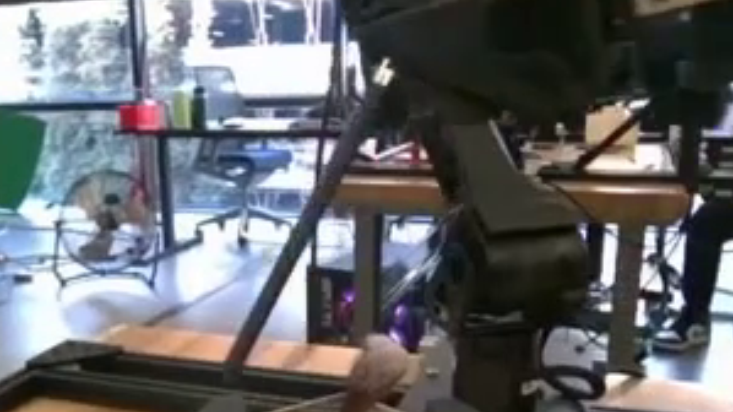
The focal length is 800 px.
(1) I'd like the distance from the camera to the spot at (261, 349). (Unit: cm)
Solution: 73.0
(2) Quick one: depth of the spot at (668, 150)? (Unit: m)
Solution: 2.020
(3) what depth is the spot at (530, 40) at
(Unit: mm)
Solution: 289
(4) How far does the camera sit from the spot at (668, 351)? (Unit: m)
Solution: 2.992
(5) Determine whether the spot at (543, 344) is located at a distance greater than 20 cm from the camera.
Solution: Yes
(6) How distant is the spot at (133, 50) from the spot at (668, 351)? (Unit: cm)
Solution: 343.5
